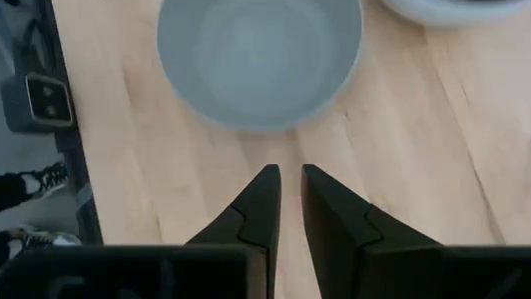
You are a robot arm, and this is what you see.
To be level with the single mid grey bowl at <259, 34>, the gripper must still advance 8 inches.
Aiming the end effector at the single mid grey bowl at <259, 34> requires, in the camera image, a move up.
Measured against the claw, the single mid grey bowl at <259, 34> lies left.
